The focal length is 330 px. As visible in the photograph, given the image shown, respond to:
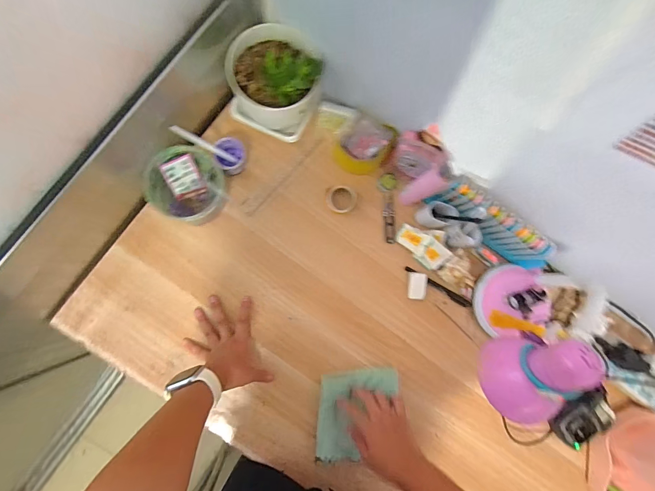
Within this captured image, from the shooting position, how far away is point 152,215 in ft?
1.845

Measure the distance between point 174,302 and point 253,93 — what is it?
0.373 metres

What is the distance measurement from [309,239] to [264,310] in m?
0.149

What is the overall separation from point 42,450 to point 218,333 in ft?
3.343

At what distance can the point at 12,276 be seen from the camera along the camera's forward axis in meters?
0.412

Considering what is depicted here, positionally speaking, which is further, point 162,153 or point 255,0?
point 162,153

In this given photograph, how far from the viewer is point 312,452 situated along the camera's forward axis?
57.4 centimetres

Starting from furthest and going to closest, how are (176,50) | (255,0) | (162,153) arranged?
(162,153) → (255,0) → (176,50)

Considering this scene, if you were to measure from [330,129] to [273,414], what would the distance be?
20.29 inches

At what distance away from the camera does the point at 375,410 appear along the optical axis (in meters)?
0.509

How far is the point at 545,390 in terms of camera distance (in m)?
0.385

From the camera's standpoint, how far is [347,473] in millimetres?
580

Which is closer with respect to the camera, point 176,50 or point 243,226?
point 176,50

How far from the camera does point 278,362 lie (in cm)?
58.3

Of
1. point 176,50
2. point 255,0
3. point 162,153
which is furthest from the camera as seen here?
point 162,153

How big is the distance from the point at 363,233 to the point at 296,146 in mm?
201

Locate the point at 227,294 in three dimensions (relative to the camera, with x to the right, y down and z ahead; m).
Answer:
(-0.172, 0.085, 0.570)

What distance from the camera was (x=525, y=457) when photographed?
0.619m

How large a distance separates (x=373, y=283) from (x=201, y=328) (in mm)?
310

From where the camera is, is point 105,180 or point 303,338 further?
point 303,338

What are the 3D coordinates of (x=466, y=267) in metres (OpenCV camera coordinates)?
(0.249, 0.040, 0.592)

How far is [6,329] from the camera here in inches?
18.44

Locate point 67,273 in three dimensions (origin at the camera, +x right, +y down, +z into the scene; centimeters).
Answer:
(-41.3, 4.4, 52.5)
